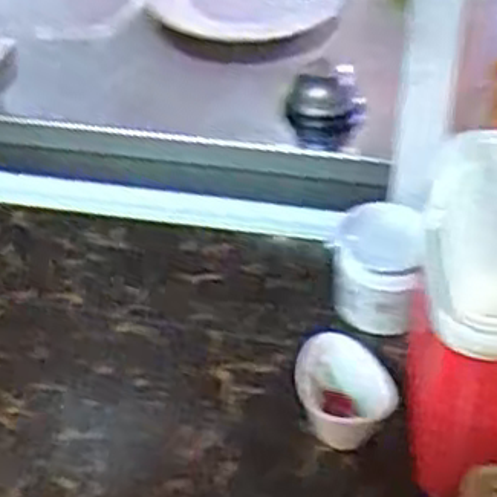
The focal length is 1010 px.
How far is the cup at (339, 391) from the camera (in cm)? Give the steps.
Opposite edges: (345, 333), (345, 452)
Physical size ≈ 11.0 cm
Size in pixels = 452 − 333 = 119 px
Depth = focal length × physical size / size in pixels = 1010 × 11.0 / 119 = 93.4 cm
